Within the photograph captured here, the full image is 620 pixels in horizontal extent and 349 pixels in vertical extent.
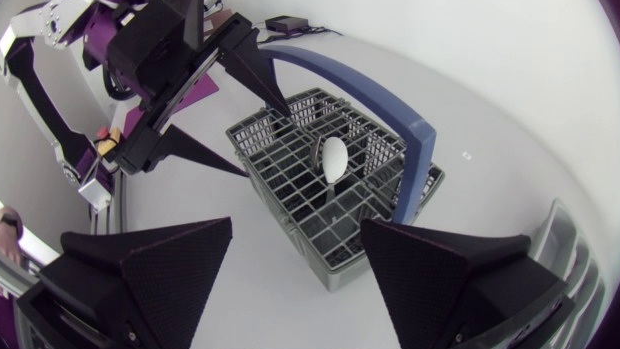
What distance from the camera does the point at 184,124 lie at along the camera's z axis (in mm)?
510

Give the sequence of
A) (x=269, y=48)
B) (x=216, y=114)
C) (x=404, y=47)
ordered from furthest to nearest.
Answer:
(x=404, y=47), (x=216, y=114), (x=269, y=48)

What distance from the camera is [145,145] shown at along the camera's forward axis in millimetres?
131

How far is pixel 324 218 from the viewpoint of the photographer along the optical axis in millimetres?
185

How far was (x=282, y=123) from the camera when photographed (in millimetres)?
266

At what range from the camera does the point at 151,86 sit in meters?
0.121

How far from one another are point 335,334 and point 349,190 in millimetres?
173

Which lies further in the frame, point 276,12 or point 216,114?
point 276,12

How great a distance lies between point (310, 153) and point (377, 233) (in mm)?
136

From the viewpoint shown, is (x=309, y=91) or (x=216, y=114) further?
(x=216, y=114)

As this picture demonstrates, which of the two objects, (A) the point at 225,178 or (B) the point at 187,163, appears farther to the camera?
(B) the point at 187,163

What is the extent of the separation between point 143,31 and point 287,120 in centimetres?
20.2

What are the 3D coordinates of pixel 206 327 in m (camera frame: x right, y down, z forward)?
(-0.130, 0.200, 0.222)

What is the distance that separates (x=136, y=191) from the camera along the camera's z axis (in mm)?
381

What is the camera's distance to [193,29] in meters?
0.680

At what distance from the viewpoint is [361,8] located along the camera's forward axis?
659 millimetres

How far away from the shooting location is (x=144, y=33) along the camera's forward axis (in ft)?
0.257

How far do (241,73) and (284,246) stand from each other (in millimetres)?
221

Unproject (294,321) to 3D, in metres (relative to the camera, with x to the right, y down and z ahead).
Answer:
(-0.016, 0.175, 0.229)

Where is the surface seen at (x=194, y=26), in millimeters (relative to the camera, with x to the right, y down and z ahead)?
(-449, -580, 669)

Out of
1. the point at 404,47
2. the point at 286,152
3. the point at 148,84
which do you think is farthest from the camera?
the point at 404,47

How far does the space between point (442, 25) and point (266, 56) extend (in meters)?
0.581

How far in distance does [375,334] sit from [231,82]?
0.702 metres
